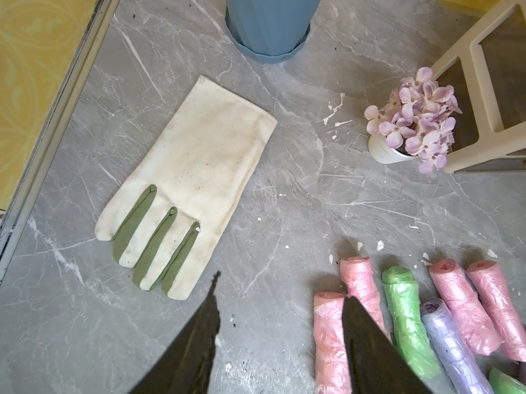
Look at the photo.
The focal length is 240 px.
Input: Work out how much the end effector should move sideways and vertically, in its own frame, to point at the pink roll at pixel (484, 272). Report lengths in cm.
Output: To line the gripper up with the pink roll at pixel (484, 272) in its own frame, it should move 25.9 cm right and 14.8 cm down.
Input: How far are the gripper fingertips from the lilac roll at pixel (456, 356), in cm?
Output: Close to 30.9 cm.
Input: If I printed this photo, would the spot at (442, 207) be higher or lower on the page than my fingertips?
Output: The spot at (442, 207) is higher in the photo.
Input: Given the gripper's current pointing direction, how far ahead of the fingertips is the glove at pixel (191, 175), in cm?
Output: Approx. 21.2 cm.
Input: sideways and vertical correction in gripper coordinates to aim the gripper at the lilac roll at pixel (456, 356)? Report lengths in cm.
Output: The gripper should go 20.6 cm right and 21.0 cm down.
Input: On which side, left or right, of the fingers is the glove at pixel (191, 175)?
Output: Hmm, left.
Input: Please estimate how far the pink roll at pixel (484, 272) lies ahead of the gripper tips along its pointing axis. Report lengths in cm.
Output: Close to 15.2 cm.
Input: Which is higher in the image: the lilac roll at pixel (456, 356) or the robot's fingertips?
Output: The robot's fingertips are higher in the image.
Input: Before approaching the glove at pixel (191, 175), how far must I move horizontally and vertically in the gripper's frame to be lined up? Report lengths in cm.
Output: Aligning the claw with the glove at pixel (191, 175) in the end effector's frame takes 11.1 cm left and 5.0 cm down.
